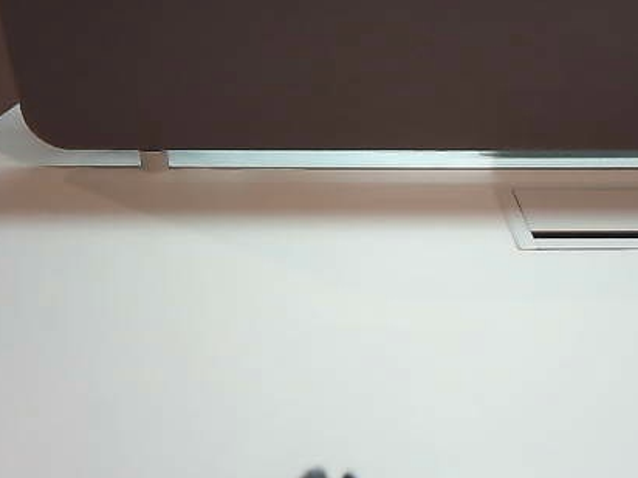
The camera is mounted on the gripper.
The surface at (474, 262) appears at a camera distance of 19.2 in.
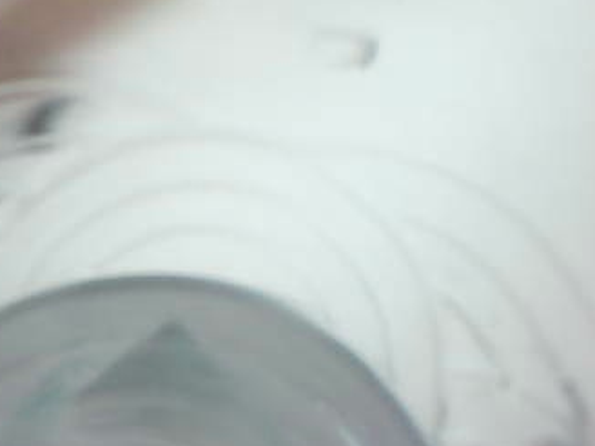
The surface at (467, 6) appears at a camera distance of 19.1 in.
